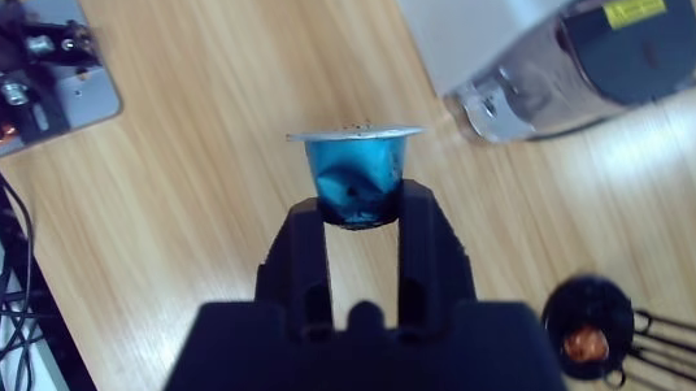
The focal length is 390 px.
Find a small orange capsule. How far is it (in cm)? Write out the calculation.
Location: (584, 342)
Endpoints: (585, 326), (585, 363)
Span in the image = 363 − 326 = 37 px
Physical span ≈ 3.4 cm
Depth = focal length × physical span ÷ span in the image = 390 × 3.4 ÷ 37 = 35.8 cm
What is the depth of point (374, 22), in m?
0.371
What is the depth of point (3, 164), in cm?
30.5
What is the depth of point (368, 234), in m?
0.367
